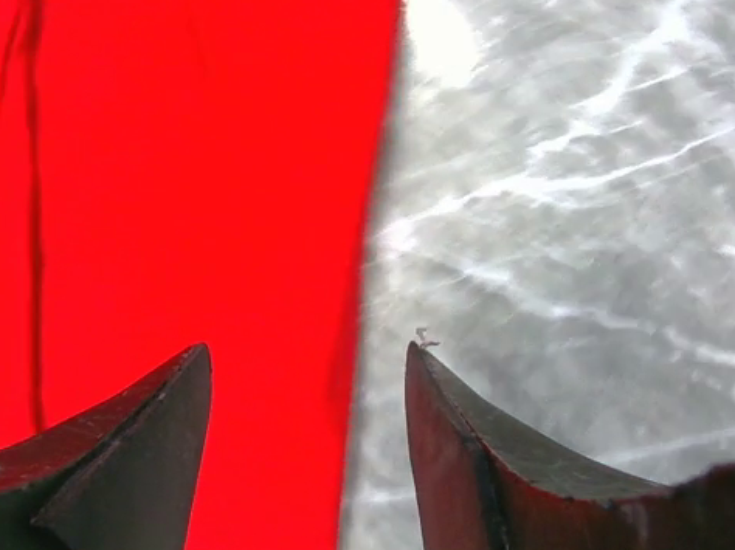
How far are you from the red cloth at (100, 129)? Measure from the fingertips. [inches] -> 6.0
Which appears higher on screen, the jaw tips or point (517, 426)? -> the jaw tips
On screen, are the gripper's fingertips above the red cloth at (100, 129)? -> no
